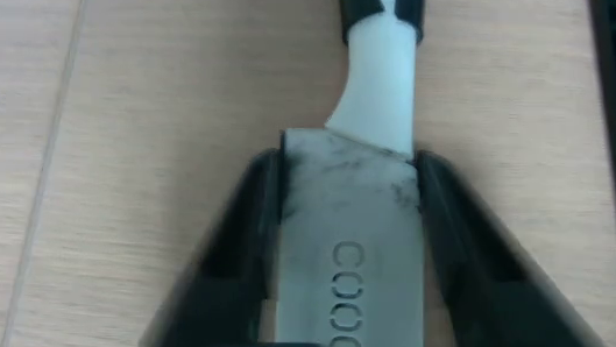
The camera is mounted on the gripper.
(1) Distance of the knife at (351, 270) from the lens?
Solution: ~11.4 centimeters.
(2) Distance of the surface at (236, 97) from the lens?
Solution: ~15.6 centimeters.
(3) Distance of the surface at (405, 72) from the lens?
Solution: ~13.1 centimeters.
